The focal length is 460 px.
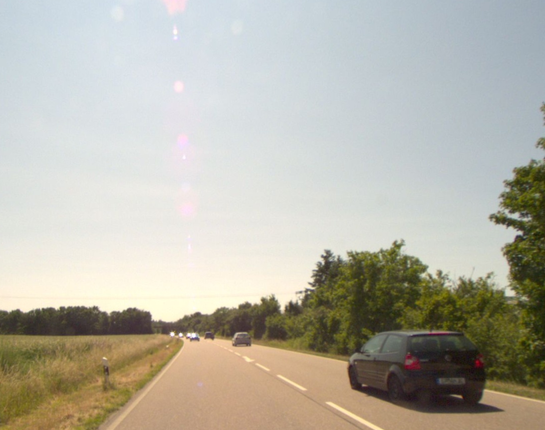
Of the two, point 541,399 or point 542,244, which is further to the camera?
point 542,244

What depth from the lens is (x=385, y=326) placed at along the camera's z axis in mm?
22994

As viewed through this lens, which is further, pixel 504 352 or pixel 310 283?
pixel 310 283

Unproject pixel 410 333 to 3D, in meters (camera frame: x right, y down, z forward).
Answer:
(5.74, 5.10, 20.02)

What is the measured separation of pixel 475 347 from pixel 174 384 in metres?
9.61

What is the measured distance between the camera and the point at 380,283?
24181 millimetres

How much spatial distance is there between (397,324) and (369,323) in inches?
116

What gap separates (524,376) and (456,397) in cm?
88

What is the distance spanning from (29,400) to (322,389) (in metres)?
7.45

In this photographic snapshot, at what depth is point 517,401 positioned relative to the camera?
250 inches

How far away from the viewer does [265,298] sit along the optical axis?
75.4 meters

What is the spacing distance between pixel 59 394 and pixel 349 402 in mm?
8040

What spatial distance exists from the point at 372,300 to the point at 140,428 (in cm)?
1824

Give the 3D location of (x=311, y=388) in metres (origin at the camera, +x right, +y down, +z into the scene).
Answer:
(1.06, 4.69, 12.11)

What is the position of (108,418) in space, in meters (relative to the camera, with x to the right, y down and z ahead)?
(-3.13, 3.79, 7.74)

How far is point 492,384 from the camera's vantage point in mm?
6500

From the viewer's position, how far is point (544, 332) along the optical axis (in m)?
12.7

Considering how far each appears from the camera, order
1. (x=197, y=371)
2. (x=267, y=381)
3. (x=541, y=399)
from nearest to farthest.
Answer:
(x=541, y=399)
(x=267, y=381)
(x=197, y=371)

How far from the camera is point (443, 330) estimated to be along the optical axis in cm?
1821

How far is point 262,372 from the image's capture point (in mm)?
16566

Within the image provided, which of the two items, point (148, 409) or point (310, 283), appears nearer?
point (148, 409)

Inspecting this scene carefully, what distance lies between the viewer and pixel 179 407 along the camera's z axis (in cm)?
924

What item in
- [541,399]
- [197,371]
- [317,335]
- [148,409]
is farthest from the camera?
[317,335]
